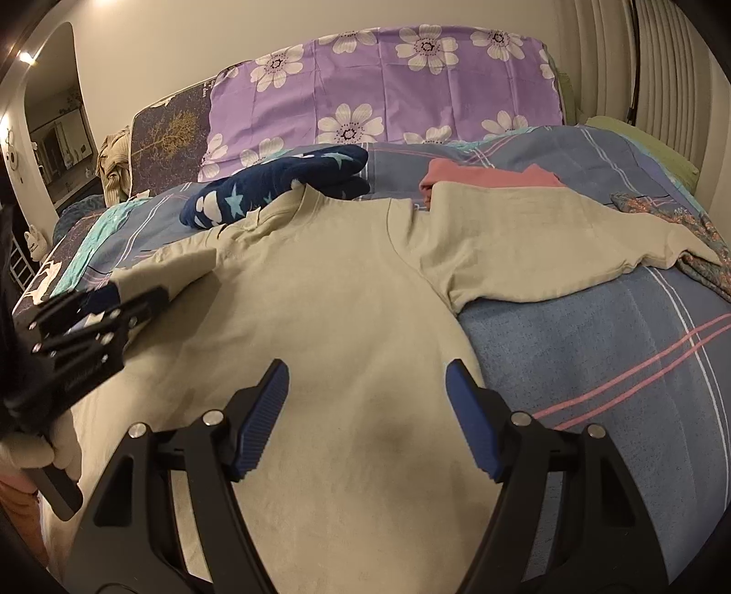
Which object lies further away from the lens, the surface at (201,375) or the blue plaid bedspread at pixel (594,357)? the surface at (201,375)
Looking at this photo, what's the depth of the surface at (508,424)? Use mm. 72 mm
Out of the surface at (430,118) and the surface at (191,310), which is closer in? the surface at (191,310)
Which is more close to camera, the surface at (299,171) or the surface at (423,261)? the surface at (423,261)
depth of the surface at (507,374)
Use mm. 163 mm
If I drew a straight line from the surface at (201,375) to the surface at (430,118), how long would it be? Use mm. 993 mm
